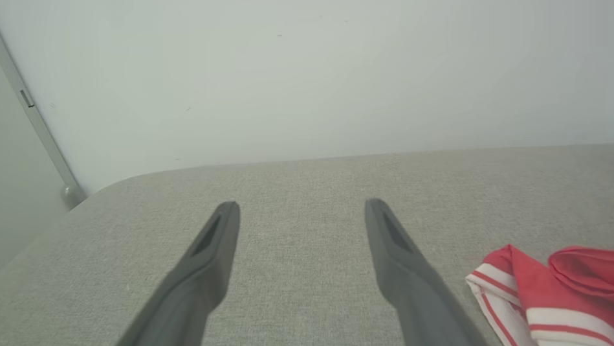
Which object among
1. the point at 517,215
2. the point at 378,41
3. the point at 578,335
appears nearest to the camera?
the point at 578,335

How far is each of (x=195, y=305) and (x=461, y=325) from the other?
0.06m

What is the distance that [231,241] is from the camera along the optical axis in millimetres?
94

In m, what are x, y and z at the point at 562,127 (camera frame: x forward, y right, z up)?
(0.601, 0.508, 0.092)

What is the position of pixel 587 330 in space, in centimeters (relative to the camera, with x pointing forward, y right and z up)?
(15.9, 15.5, -8.7)

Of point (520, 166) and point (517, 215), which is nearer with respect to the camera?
point (517, 215)

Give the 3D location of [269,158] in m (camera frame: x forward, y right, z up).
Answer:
(0.700, -0.081, 0.032)

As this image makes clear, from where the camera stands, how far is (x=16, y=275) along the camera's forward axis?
32.6 centimetres

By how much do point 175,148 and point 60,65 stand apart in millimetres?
275

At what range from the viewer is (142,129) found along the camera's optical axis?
0.70 metres

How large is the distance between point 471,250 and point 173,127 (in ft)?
2.06

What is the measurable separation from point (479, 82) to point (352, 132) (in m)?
0.25

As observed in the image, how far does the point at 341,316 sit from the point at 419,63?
1.642 feet

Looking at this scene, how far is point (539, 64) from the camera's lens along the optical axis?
55.5 centimetres

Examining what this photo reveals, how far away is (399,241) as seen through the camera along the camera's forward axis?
8.6 centimetres

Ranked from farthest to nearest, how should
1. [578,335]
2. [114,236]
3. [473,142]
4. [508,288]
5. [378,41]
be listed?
[473,142]
[378,41]
[114,236]
[508,288]
[578,335]

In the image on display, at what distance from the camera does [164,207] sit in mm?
397

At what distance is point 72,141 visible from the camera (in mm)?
740

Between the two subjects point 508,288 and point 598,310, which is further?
point 508,288

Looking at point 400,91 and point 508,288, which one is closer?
point 508,288

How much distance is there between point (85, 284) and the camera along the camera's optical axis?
0.949 feet

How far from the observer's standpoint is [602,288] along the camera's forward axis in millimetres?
169

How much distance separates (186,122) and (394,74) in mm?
438
